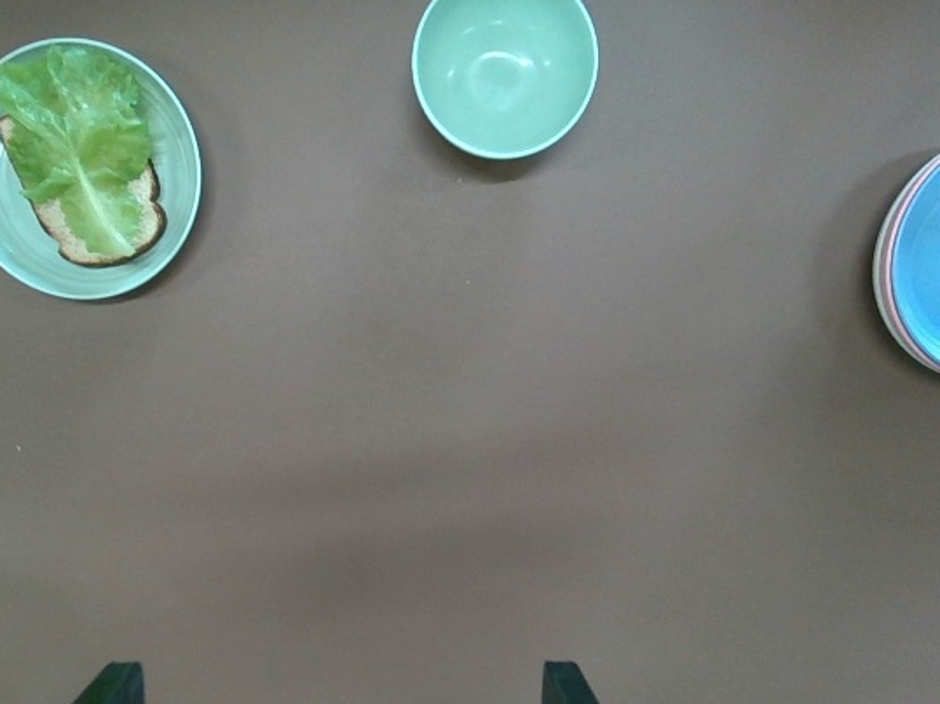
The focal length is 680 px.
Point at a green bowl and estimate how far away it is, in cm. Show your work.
Pixel: (504, 65)
Edges: (414, 78), (595, 78)
Size in pixels = 595 − 414 = 181 px
True size ≈ 13.6 cm
Distance from the camera = focal length × true size ÷ size in pixels = 680 × 13.6 ÷ 181 = 51.1 cm
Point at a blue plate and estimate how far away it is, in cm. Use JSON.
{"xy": [914, 279], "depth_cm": 52.5}
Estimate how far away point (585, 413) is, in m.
0.573
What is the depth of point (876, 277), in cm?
52.6
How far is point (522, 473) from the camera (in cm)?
58.2
